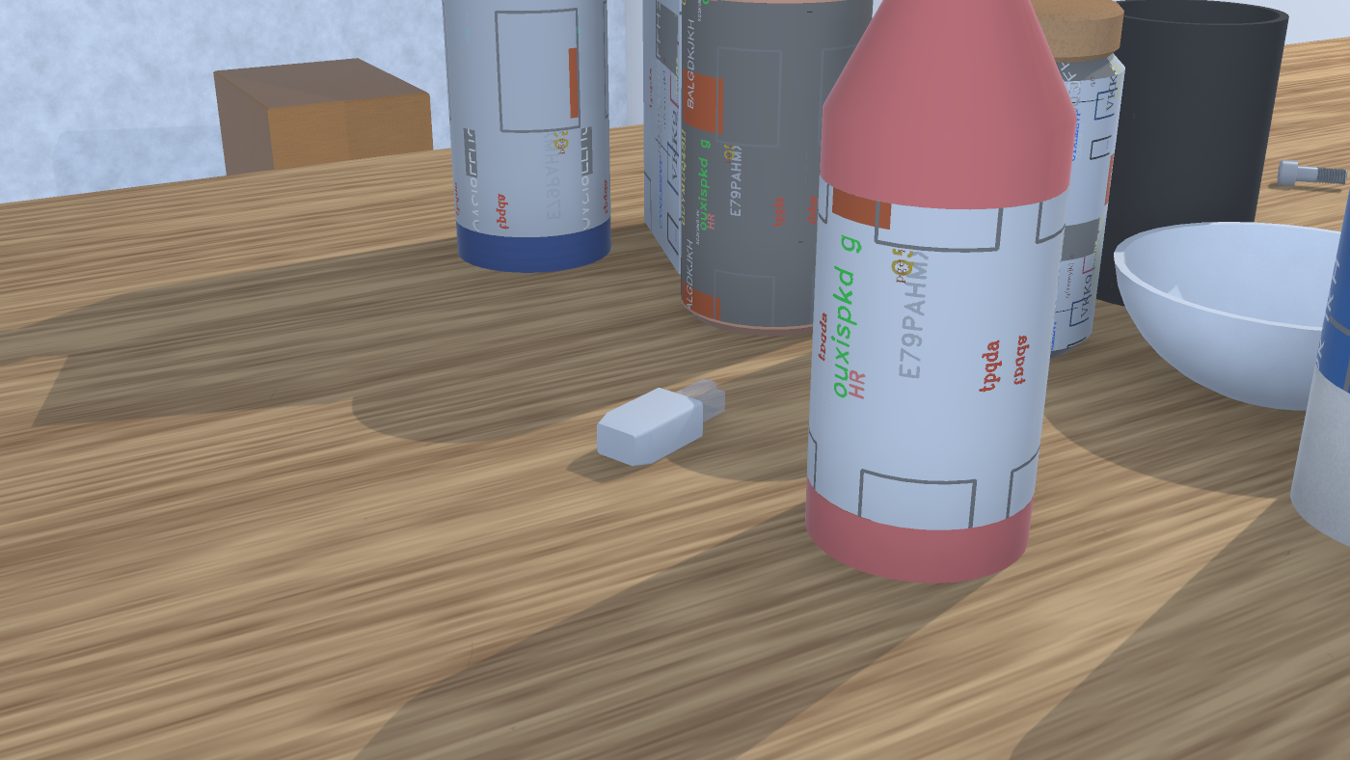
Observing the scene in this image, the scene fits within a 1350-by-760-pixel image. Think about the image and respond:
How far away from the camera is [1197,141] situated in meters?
0.497

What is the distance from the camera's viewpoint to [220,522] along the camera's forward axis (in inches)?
14.64

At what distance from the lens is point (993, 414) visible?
32.8 centimetres

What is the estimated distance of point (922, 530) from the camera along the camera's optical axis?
0.338 meters

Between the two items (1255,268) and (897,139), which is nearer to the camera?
(897,139)

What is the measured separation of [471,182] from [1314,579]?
346mm

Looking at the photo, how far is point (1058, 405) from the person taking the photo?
443 mm

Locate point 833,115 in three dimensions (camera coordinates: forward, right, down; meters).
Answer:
(0.319, 0.036, -0.061)

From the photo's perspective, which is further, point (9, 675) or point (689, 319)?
point (689, 319)

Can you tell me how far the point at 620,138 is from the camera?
0.782 meters

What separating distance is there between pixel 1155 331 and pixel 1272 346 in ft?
0.129

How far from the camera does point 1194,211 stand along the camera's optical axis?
1.663 feet

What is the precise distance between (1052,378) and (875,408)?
154 millimetres

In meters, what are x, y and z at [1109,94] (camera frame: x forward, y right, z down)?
(0.443, 0.139, -0.091)

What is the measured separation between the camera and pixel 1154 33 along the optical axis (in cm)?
48.9

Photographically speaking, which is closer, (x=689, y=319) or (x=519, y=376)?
(x=519, y=376)

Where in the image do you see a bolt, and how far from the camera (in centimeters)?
(1308, 174), 68.2 centimeters

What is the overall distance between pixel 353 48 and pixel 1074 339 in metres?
3.824
